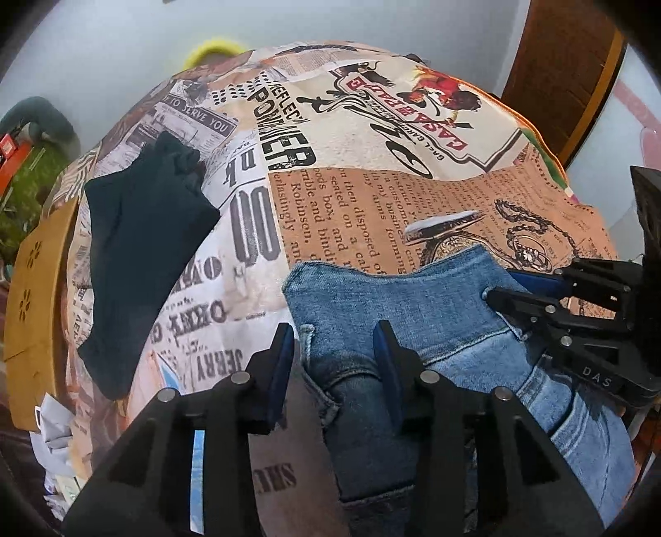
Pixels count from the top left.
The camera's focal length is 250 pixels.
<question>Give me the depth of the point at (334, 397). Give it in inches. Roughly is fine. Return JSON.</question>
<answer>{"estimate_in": 4}</answer>
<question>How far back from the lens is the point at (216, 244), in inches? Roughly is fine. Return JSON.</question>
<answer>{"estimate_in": 6}</answer>
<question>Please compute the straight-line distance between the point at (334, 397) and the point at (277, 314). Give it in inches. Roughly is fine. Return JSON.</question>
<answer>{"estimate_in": 3}</answer>
